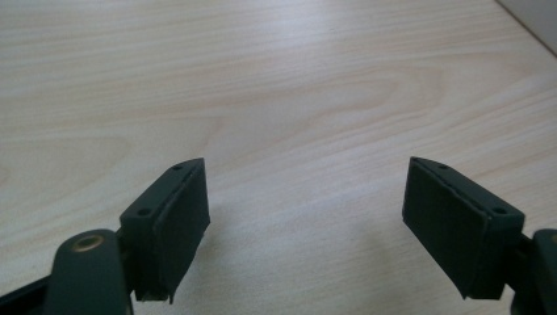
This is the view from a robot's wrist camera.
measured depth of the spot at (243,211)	11.8 centimeters
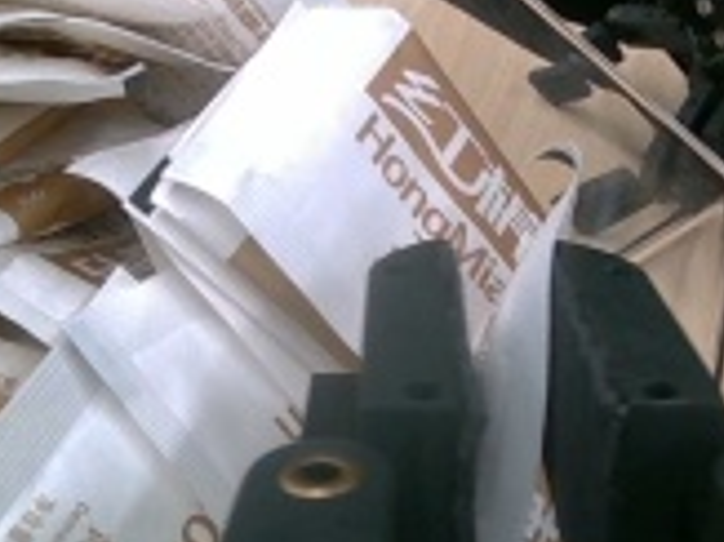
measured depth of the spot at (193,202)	11.4 centimeters
